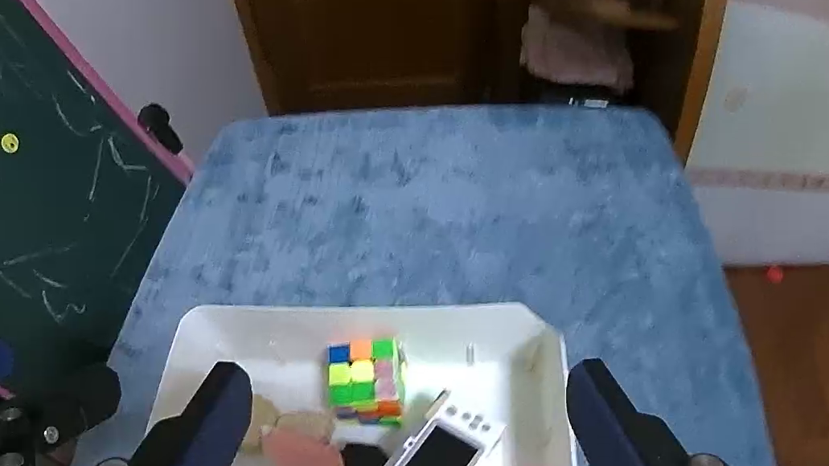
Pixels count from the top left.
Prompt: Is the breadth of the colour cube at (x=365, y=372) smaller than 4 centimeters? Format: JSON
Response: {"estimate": false}

